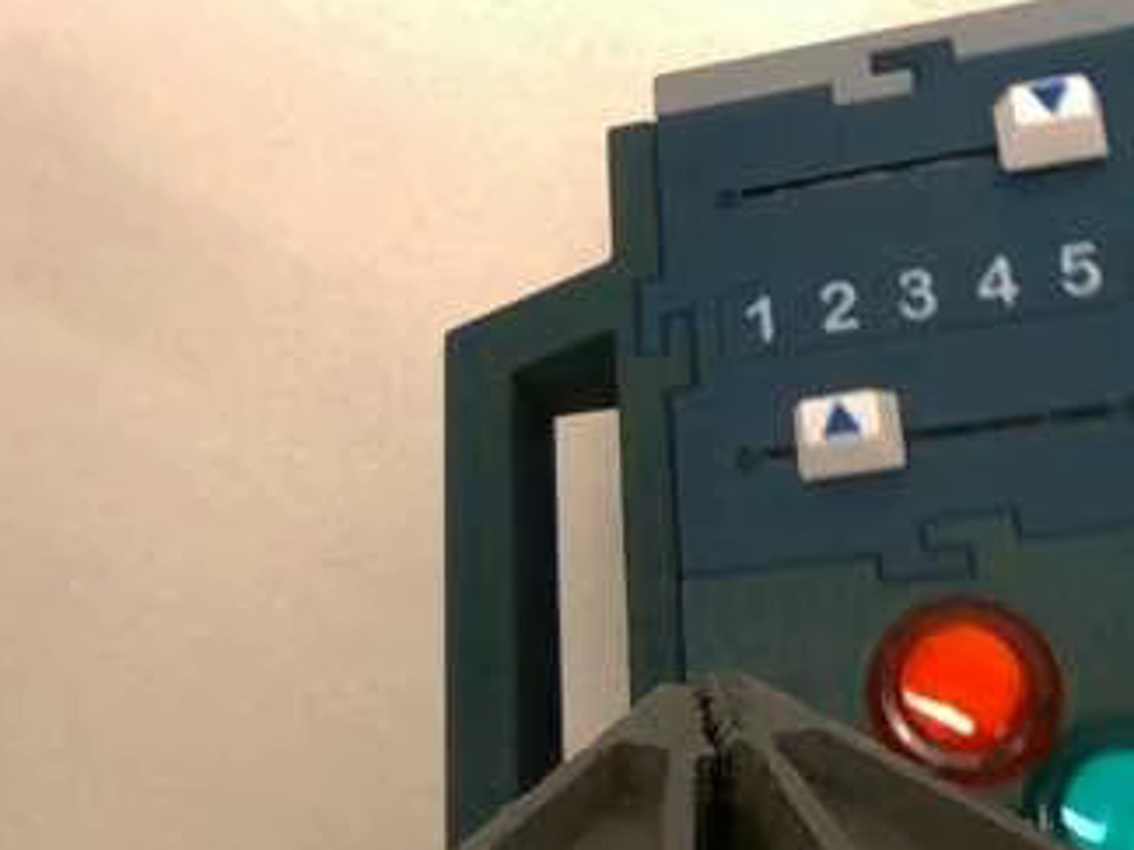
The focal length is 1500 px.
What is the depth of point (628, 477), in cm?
28.5
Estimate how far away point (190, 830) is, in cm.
38.2
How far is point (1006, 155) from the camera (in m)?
0.278
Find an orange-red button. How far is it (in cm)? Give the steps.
Position in the image: (964, 680)
Edge pixels: (869, 690), (1058, 690)
Size in the image = 1058 − 869 = 189 px
Real size ≈ 3.1 cm
Distance from the camera = focal length × real size / size in the image = 1500 × 3.1 / 189 = 24.6 cm
